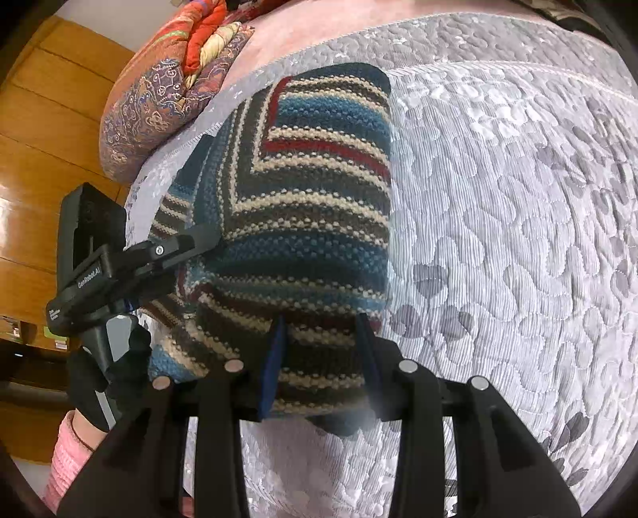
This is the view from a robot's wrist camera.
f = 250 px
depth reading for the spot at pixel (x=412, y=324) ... 6.0 inches
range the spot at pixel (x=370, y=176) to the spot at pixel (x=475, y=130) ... 5.0 inches
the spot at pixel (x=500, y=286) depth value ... 5.1 inches
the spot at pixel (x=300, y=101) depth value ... 5.4 inches
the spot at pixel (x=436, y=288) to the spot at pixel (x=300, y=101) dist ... 6.0 inches
